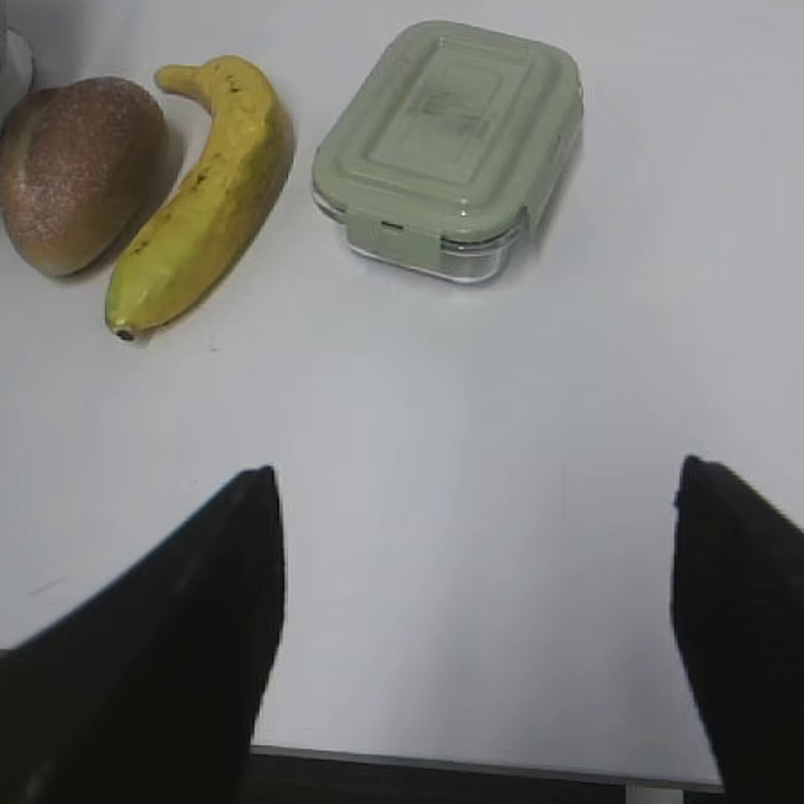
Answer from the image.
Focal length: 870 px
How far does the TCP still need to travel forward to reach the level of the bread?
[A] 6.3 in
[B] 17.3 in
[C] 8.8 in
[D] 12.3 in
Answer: D
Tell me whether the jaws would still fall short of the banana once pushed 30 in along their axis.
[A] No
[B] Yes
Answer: A
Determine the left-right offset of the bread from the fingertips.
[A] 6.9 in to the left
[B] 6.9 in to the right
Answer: A
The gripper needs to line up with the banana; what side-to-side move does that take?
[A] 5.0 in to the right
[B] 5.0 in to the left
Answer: B
